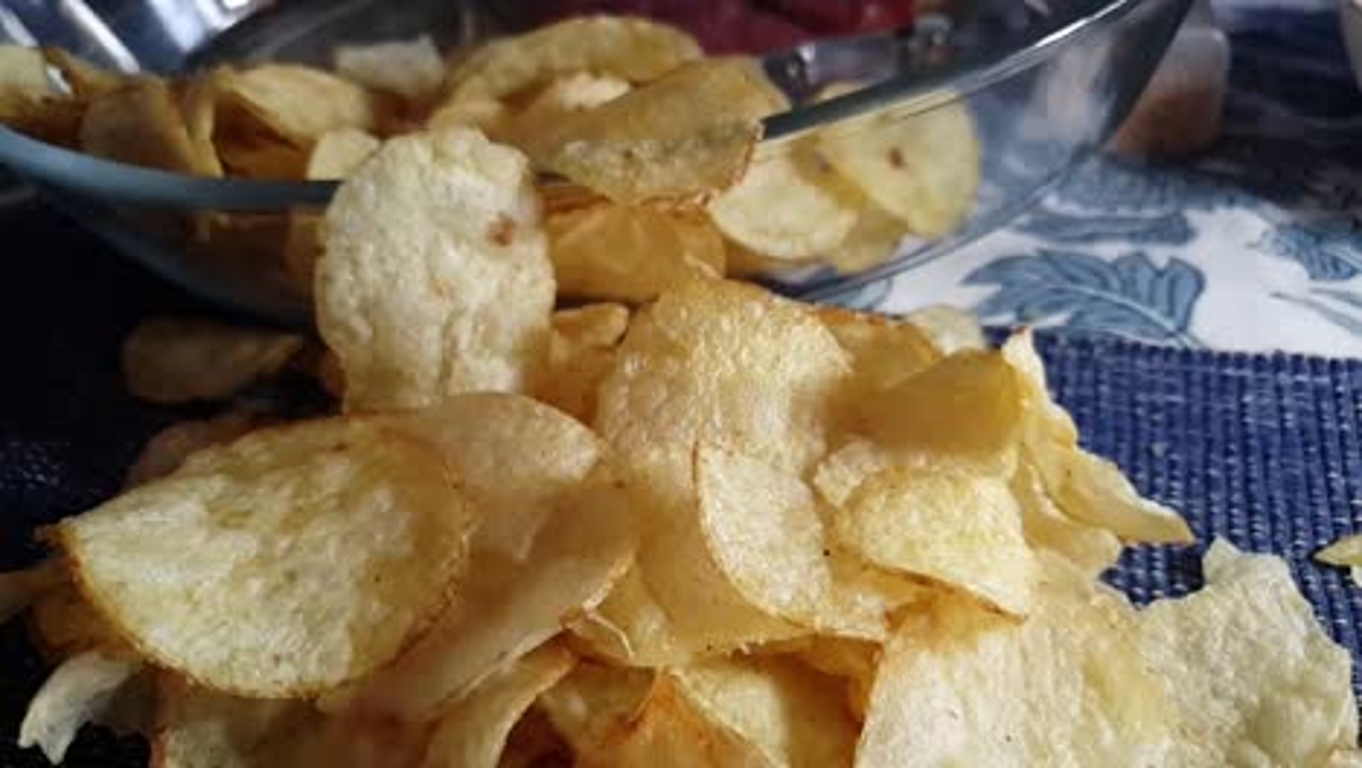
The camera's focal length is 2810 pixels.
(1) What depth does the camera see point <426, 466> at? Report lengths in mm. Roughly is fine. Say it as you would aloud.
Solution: Four hundred twenty millimetres.
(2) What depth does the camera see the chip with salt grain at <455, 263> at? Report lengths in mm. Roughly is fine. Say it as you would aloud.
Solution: Four hundred sixty-four millimetres.
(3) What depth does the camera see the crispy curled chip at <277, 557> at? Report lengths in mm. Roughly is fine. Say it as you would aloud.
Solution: Four hundred fifteen millimetres.
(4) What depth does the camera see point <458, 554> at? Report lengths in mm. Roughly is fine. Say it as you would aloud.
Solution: Four hundred five millimetres.
